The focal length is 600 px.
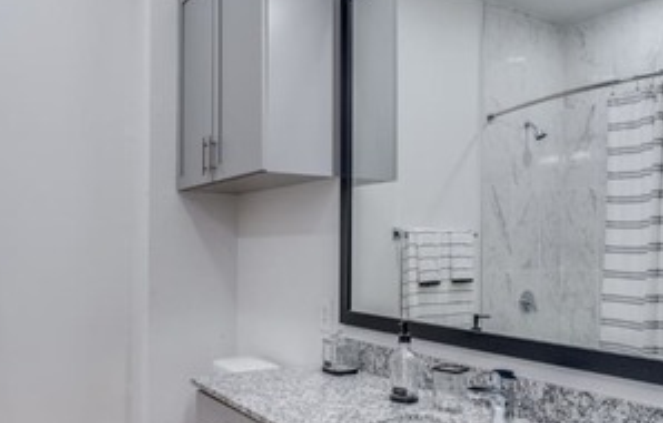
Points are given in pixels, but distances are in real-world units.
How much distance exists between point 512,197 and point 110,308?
1.93m

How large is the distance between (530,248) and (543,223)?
2.8 inches

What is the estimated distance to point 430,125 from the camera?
1852mm

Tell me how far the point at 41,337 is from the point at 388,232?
1.62 meters

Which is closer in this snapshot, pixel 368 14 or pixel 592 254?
pixel 592 254

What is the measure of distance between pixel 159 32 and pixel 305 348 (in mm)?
1547

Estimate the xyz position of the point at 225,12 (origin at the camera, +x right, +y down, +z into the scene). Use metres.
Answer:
(-0.40, -0.74, 2.30)

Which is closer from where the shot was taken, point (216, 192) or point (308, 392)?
point (308, 392)

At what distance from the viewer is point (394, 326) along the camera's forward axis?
6.24 feet

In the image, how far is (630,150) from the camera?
133cm

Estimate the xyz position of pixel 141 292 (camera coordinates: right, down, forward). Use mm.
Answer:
(-866, 375, 2656)

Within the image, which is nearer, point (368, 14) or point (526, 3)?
point (526, 3)

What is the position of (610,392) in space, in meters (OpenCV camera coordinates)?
(0.60, 0.40, 1.31)

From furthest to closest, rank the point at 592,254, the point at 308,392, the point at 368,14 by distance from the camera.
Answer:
the point at 368,14 → the point at 308,392 → the point at 592,254

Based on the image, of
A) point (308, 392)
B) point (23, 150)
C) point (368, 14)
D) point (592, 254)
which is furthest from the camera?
point (23, 150)

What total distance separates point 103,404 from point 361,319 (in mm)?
1407

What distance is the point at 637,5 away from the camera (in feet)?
4.40

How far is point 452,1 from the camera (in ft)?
5.92

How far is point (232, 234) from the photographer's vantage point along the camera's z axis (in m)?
2.85

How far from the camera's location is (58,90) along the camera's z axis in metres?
2.65

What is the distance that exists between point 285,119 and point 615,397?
50.7 inches

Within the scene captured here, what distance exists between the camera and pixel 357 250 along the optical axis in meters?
2.08

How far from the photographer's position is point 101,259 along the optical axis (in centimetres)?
270
